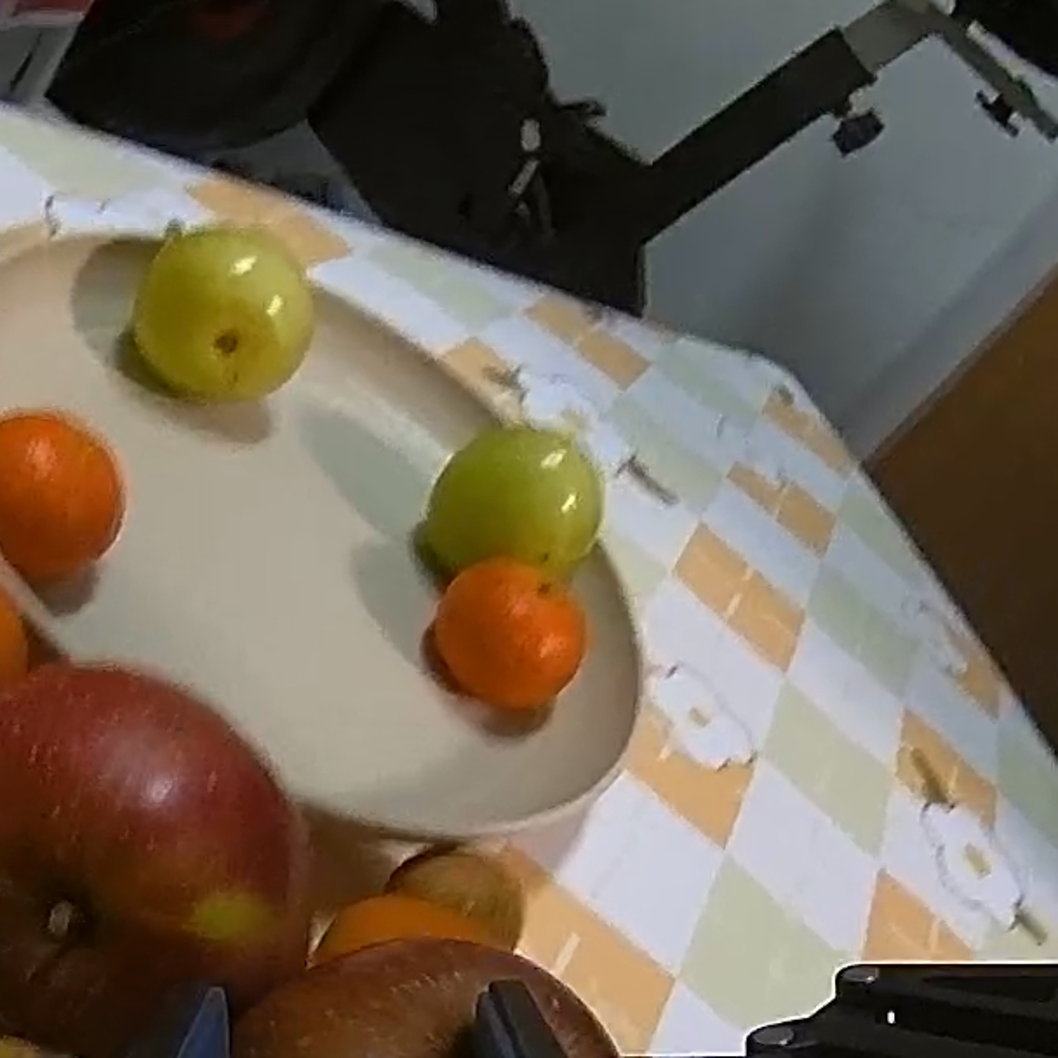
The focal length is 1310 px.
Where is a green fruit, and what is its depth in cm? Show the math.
Location: (223, 312)
Endpoints: (134, 312), (312, 312)
Size in the image = 312 - 134 = 178 px
True size ≈ 4.6 cm
Depth = focal length × true size / size in the image = 1310 × 4.6 / 178 = 33.9 cm
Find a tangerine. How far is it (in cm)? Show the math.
Location: (40, 475)
Endpoints: (5, 414), (89, 565)
Size in the image = √((89 - 5)² + (565 - 414)²) = 173 px
True size ≈ 3.6 cm
Depth = focal length × true size / size in the image = 1310 × 3.6 / 173 = 27.3 cm
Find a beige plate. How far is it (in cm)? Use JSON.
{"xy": [263, 578], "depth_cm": 31.5}
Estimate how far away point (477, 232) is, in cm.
127.7
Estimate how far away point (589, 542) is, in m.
0.35
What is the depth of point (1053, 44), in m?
0.90
